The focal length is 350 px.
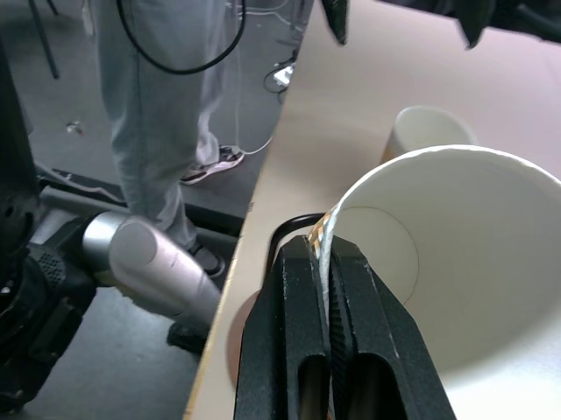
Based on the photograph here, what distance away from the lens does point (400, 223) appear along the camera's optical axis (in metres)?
0.139

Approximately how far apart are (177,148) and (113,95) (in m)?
0.172

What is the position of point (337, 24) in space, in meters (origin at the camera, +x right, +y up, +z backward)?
(0.033, 0.100, -0.185)

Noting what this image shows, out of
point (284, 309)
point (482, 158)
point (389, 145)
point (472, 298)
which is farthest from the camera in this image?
point (389, 145)

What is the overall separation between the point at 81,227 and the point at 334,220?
14.29 inches

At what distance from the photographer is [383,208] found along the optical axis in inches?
5.32

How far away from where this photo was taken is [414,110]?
0.313 metres

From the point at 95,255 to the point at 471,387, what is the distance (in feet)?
1.160

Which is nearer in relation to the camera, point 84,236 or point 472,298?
point 472,298

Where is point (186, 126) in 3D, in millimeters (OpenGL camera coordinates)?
(-179, 166, -691)

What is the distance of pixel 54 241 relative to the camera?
0.357 metres

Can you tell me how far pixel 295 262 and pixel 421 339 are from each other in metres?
0.027

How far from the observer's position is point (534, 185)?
0.086m

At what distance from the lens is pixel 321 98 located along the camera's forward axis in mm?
436

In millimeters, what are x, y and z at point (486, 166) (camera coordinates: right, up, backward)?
(52, 11, -86)

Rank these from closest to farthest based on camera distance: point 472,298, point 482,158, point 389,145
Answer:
1. point 482,158
2. point 472,298
3. point 389,145

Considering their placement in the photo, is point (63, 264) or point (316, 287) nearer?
point (316, 287)

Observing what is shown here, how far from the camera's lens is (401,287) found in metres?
0.147

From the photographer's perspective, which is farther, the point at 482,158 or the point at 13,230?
the point at 13,230

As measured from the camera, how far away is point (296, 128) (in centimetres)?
40.1

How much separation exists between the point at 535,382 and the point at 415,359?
7.2 centimetres

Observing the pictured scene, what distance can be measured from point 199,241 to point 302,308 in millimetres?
1105

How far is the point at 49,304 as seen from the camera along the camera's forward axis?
0.977ft
